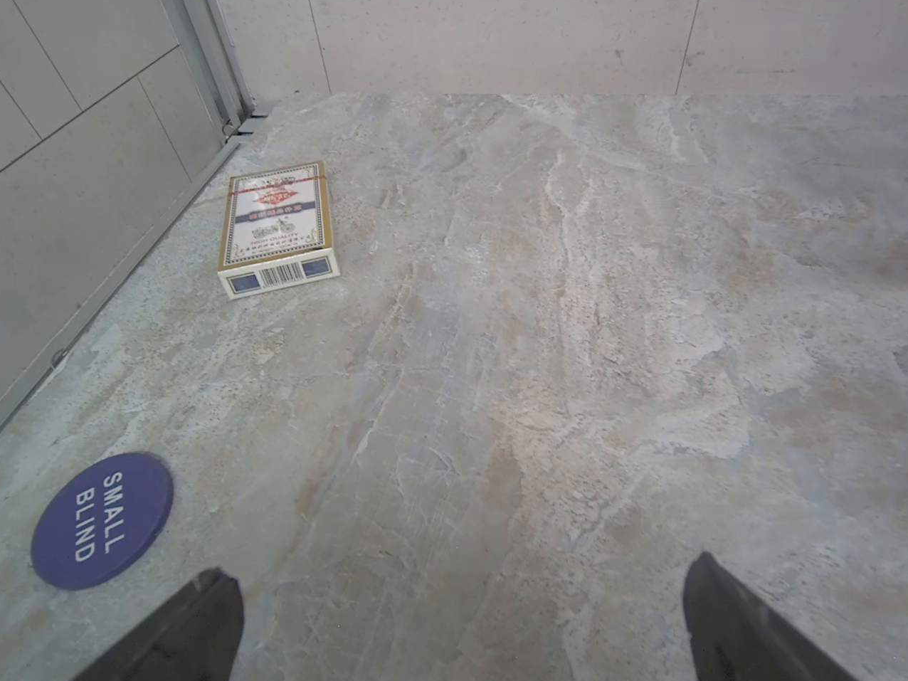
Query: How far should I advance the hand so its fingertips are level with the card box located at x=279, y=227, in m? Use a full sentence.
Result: The forward distance from the fingertips along the tool axis to the card box located at x=279, y=227 is 0.191 meters.
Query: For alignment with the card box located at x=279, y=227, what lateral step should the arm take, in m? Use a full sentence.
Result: Measured left/right from the fingertips, the card box located at x=279, y=227 sits 0.102 meters to the left.
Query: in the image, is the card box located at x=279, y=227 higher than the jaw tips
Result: Yes.
